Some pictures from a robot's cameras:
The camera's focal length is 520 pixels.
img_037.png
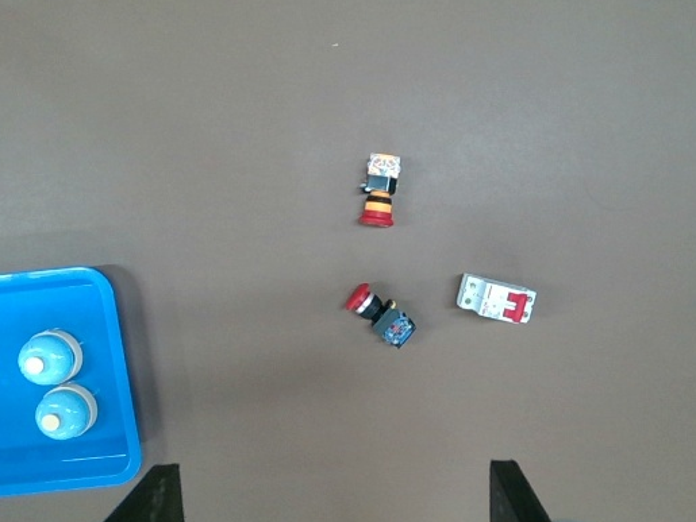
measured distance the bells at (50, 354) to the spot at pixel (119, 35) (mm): 368
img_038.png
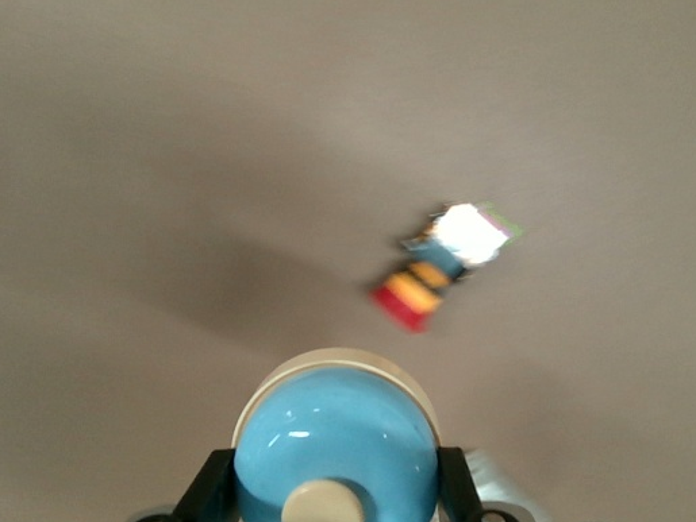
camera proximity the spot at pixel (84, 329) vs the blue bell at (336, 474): blue bell at (336, 474)
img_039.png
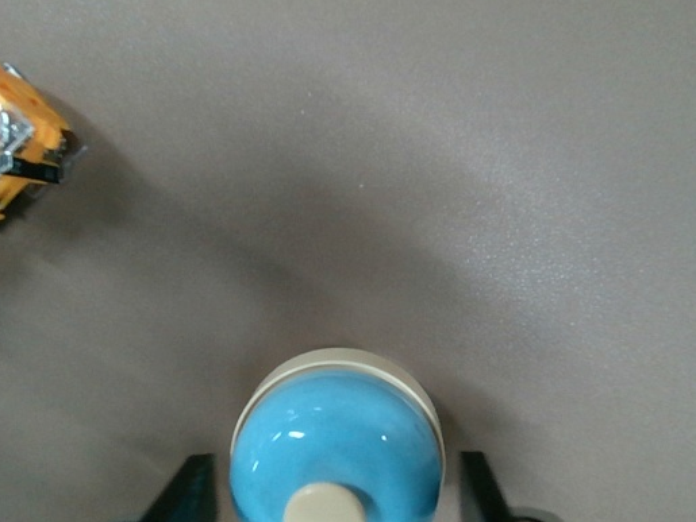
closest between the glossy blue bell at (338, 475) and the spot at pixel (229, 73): glossy blue bell at (338, 475)
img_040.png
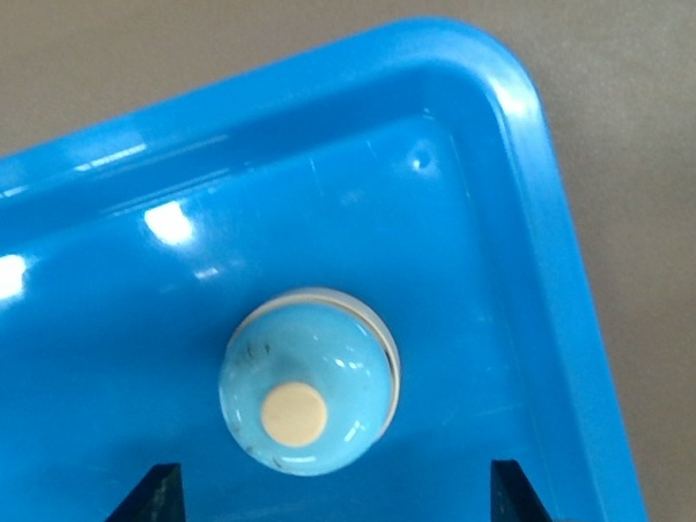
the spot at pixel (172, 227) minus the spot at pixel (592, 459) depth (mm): 38
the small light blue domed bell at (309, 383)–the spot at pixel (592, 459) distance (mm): 92
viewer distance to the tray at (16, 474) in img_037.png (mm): 644
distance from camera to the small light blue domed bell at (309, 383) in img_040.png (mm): 159
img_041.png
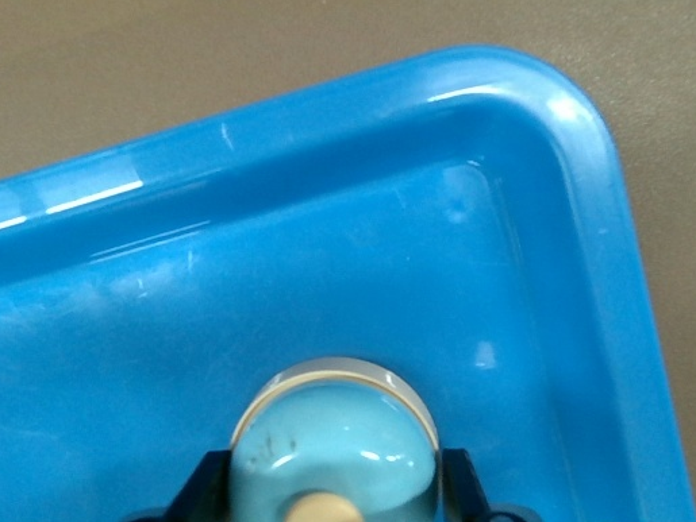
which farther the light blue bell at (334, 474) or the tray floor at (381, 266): tray floor
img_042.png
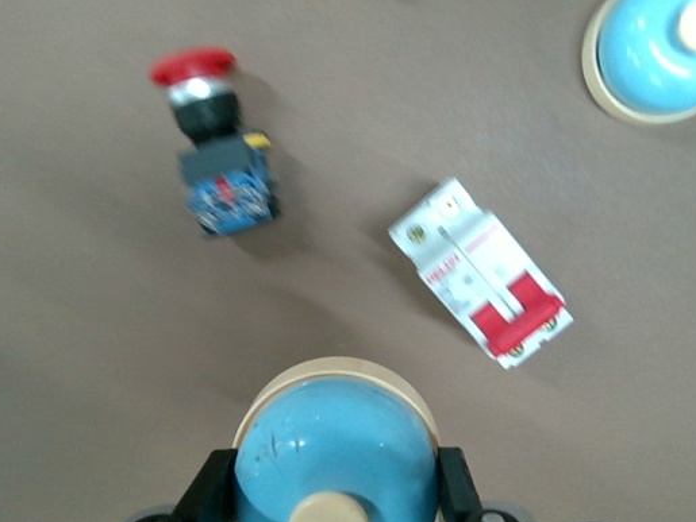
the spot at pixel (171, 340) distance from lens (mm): 273
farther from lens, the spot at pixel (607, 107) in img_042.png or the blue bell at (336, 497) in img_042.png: spot at pixel (607, 107) in img_042.png
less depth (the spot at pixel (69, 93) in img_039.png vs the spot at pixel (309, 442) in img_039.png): spot at pixel (309, 442) in img_039.png
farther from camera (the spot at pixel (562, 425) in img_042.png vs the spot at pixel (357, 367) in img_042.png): spot at pixel (562, 425) in img_042.png
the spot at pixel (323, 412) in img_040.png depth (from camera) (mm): 158
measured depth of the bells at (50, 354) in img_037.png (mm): 599
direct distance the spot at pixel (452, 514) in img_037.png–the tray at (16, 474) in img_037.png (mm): 538
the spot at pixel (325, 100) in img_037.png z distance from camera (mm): 593
